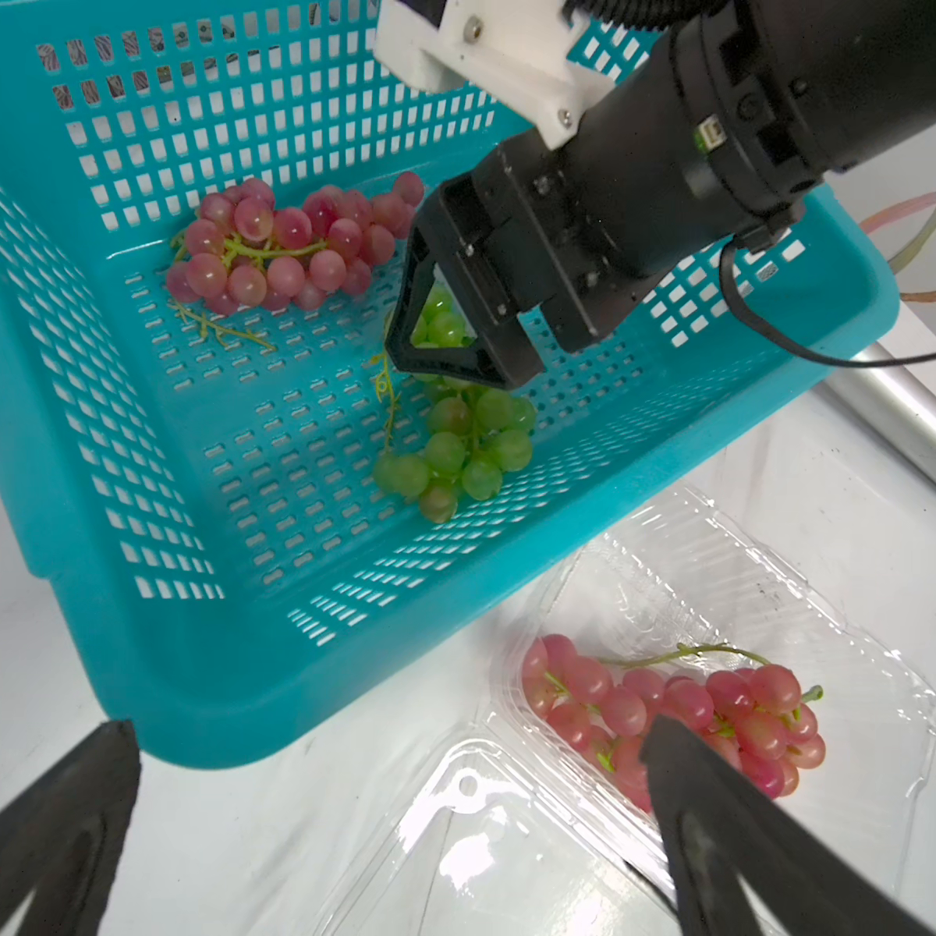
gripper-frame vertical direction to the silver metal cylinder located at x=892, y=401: down
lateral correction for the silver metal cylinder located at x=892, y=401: 31 centimetres right
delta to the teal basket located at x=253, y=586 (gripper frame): 6 centimetres left, 6 centimetres down, 12 centimetres forward
